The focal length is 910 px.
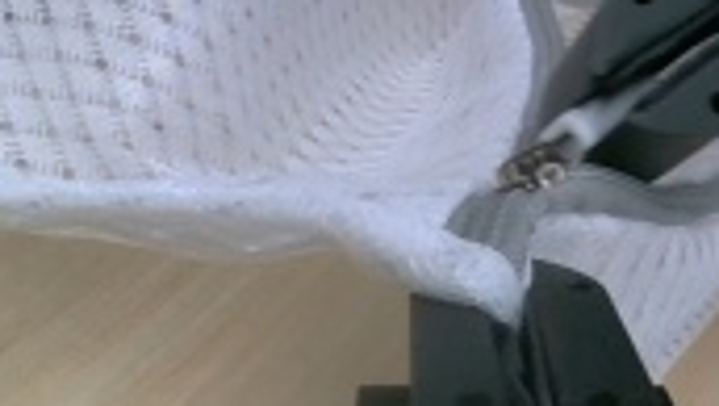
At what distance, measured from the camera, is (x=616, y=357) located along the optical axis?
3.28 inches

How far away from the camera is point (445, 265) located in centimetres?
9.6

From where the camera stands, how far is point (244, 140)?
19.8cm

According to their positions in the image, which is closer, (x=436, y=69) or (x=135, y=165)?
(x=135, y=165)

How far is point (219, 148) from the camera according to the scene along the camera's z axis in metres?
0.194

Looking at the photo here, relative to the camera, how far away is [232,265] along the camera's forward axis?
18.8 centimetres

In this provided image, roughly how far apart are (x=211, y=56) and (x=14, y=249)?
0.057 metres

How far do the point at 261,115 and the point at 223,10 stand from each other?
0.023 meters

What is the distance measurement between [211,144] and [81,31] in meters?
0.033

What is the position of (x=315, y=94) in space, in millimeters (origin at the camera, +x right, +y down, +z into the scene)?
(-10, -25, 215)

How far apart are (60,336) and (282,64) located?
3.12 inches

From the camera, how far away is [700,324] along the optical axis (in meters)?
0.240

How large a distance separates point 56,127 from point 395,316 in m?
0.080

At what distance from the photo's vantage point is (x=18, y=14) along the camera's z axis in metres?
0.180

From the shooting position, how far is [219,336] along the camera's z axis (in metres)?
0.180

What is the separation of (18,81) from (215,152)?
40 millimetres

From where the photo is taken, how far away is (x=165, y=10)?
0.628 feet

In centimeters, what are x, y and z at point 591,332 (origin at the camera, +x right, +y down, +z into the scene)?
(2.3, 1.3, 8.9)

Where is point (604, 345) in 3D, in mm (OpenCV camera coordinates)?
(24, 14, 86)
